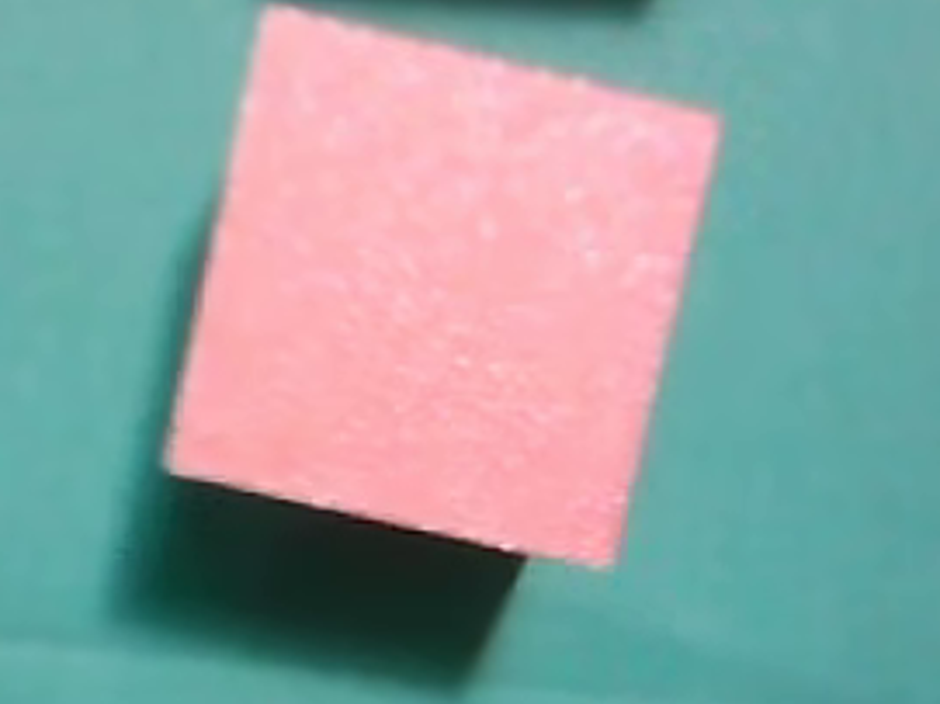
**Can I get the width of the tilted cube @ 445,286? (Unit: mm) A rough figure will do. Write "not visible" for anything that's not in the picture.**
30

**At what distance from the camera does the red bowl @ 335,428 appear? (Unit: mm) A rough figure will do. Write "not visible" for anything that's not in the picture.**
not visible

